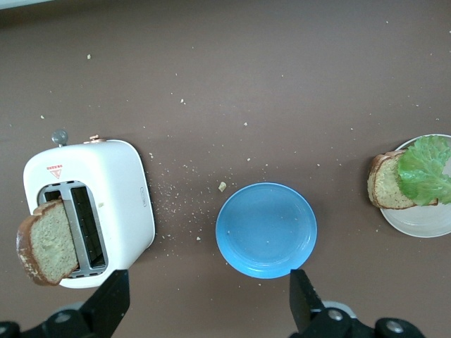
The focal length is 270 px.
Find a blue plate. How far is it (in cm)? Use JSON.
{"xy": [266, 222], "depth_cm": 55.0}
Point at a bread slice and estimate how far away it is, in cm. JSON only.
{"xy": [44, 242], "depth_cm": 36.1}
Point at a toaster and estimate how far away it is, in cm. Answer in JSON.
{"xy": [97, 176], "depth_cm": 39.4}
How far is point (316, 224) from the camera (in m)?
0.524
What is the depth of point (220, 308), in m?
0.590
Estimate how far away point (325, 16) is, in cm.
49.2
